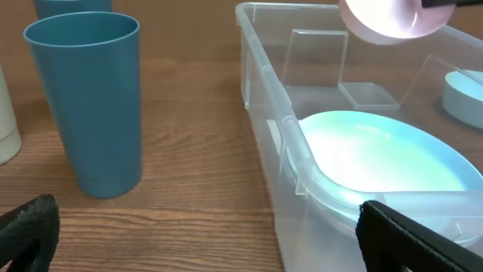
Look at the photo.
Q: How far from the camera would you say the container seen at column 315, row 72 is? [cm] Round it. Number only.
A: 49
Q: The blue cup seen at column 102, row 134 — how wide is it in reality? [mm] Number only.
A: 74
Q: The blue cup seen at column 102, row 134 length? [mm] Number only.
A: 175
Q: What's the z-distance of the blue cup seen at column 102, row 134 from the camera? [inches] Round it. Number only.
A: 10
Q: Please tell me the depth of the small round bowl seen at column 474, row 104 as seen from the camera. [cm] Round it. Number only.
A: 32
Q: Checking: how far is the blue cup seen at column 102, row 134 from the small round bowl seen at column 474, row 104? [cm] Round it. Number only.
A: 38
